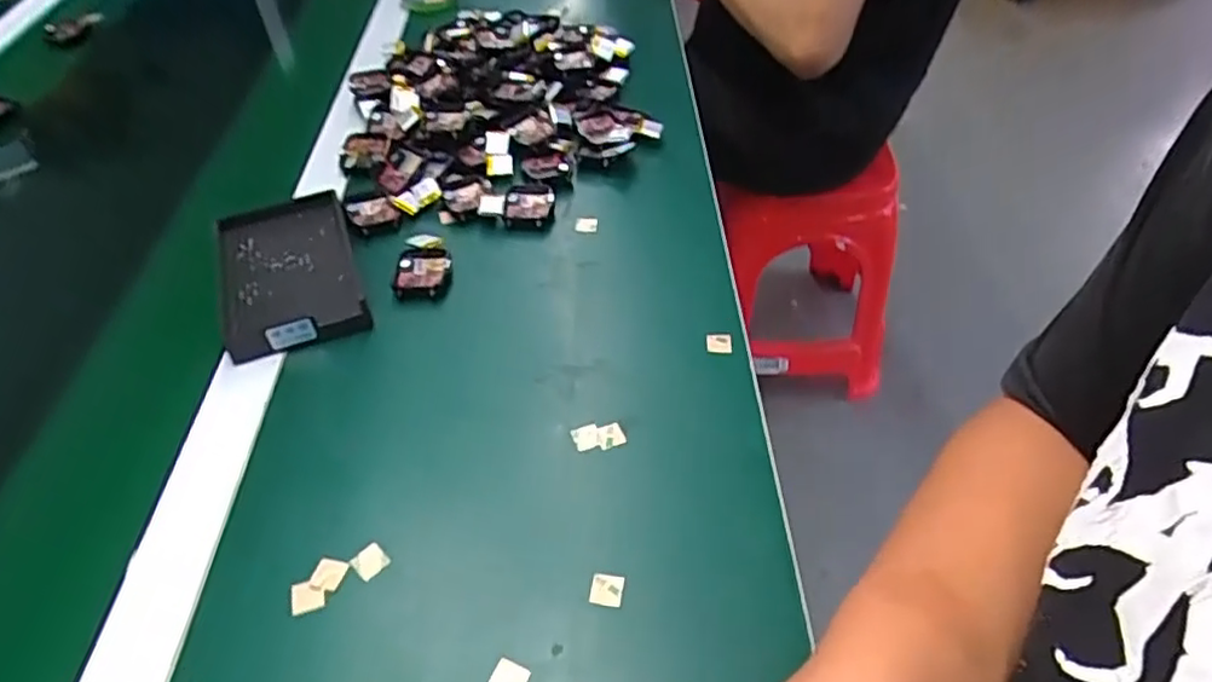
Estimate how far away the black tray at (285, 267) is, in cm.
52.4
